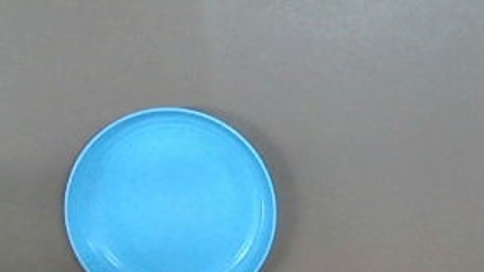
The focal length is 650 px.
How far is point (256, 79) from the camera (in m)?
0.606
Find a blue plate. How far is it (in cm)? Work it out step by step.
Location: (169, 202)
Edges: (65, 211), (276, 211)
Apparent size = 276 - 65 = 211 px
Real size ~ 19.8 cm
Distance = focal length * real size / apparent size = 650 * 19.8 / 211 = 61.0 cm
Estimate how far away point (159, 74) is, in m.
0.603
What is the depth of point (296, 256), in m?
0.638
